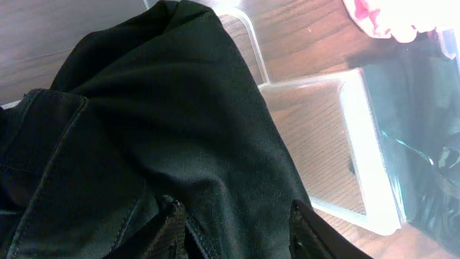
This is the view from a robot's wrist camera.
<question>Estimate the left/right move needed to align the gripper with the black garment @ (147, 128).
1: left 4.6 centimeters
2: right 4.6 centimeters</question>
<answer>1: left 4.6 centimeters</answer>
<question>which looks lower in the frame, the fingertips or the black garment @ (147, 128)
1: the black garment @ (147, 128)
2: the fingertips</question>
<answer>2: the fingertips</answer>
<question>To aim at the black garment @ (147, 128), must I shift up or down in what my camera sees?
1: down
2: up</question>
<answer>2: up</answer>
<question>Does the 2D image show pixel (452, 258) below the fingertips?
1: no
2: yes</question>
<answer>2: yes</answer>
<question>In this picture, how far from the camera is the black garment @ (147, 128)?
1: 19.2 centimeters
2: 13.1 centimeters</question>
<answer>2: 13.1 centimeters</answer>
